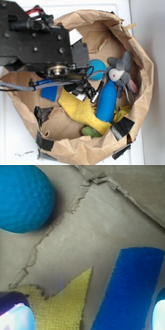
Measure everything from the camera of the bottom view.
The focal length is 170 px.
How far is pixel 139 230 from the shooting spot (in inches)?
4.41

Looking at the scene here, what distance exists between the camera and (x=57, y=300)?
4.29 inches

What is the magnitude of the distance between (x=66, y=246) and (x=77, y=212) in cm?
2.5

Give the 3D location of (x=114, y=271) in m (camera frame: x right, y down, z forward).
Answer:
(0.018, 0.014, 0.095)

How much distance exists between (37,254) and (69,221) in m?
0.032

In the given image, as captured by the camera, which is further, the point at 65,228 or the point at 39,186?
the point at 65,228

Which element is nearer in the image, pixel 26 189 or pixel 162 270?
pixel 26 189

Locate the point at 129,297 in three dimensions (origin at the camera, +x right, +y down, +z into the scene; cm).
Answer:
(2.6, 2.8, 9.2)

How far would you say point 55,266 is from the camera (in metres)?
0.114

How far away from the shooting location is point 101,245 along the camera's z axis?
113mm

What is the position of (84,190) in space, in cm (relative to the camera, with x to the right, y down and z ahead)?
(0.1, -4.0, 11.3)

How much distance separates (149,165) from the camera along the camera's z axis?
0.371 feet

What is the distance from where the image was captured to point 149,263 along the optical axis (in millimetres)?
92

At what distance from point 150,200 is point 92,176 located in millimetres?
41

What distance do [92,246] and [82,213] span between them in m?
0.024

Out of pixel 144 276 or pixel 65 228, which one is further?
pixel 65 228

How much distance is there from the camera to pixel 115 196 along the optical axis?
11.3 cm

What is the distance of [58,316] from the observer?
0.106 metres

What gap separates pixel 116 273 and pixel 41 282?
0.173ft

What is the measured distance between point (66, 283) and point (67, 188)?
66 mm

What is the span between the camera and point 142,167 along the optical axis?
0.113 metres
